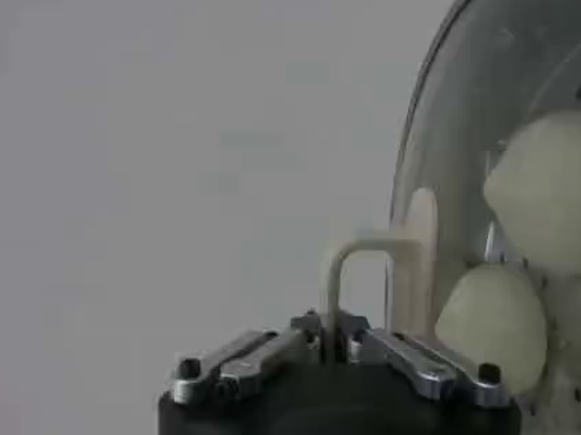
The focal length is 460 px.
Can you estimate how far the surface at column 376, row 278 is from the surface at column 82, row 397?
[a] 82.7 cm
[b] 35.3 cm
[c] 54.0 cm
[b] 35.3 cm
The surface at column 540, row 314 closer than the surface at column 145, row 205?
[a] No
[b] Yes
[b] Yes
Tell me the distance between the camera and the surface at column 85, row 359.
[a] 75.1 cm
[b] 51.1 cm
[b] 51.1 cm
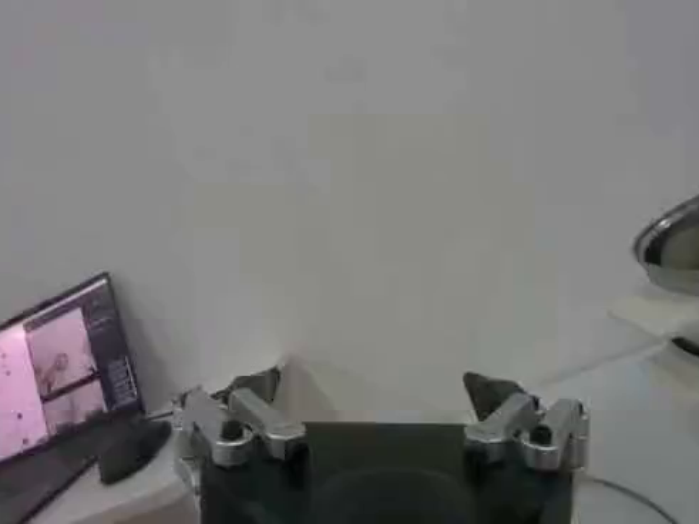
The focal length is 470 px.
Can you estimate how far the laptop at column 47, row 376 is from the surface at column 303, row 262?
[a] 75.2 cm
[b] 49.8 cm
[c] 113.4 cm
[b] 49.8 cm
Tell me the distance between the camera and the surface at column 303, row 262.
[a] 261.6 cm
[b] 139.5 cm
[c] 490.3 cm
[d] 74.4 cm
[d] 74.4 cm
